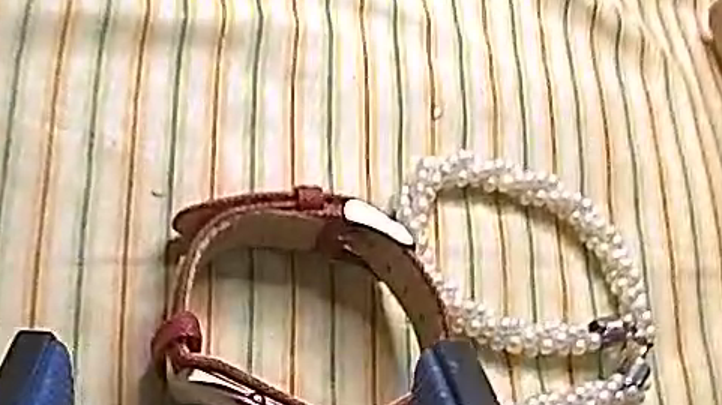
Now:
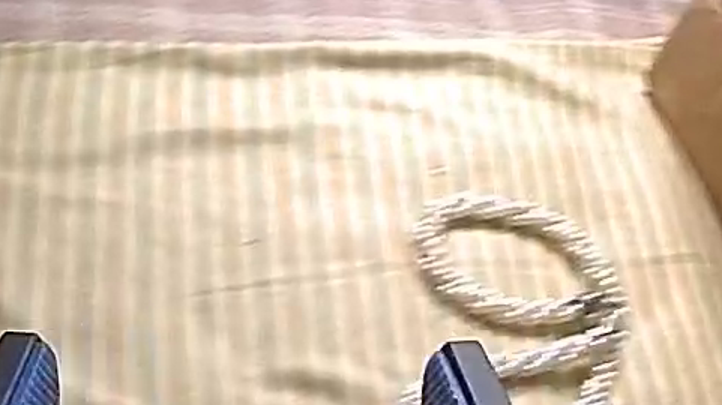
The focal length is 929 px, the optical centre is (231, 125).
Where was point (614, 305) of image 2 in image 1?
[641, 338]
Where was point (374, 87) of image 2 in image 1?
out of view
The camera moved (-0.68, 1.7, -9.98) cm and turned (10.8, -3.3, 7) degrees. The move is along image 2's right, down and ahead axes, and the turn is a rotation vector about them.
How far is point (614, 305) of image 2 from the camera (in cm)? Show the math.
Match in image 1: (641, 338)
Lens distortion: too large to triangulate
Estimated depth: about 29.7 cm
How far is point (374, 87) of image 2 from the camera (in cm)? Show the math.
Match in image 1: out of view, so can't triangulate
Estimated depth: about 34.9 cm
